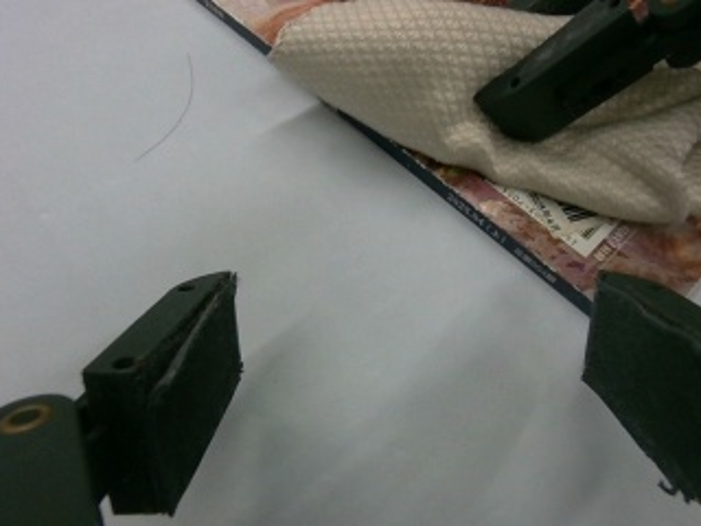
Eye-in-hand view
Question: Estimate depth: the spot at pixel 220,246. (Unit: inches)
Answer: approx. 5.1 in

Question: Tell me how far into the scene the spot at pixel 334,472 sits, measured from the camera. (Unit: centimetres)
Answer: approx. 10.2 cm

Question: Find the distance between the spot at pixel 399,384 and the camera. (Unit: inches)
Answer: approx. 4.4 in

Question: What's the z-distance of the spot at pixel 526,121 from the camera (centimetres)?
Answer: approx. 12.3 cm

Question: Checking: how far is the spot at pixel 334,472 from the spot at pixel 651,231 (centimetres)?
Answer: approx. 10.5 cm

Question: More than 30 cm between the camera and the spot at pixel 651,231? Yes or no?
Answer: no

